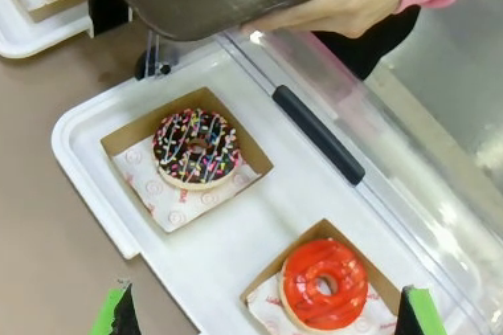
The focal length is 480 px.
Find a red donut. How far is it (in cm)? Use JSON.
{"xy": [323, 278], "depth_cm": 47.3}
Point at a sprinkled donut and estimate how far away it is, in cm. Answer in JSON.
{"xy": [196, 146], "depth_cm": 50.3}
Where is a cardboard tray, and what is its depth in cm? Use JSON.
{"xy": [323, 229], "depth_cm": 49.5}
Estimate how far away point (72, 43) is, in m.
0.580
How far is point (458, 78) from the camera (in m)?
2.143
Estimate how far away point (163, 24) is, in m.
0.354
